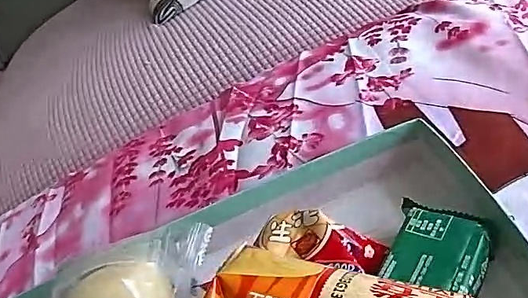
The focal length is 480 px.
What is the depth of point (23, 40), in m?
0.783
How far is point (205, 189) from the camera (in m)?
0.318
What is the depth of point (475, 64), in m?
0.337
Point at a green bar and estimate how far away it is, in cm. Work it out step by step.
Location: (437, 249)
Edge pixels: (395, 237), (488, 262)
Apparent span = sqrt((488 - 395)**2 + (262 - 237)**2) = 96 px
Actual span ~ 4.4 cm
Depth = focal length * actual span / apparent span = 480 * 4.4 / 96 = 22.0 cm
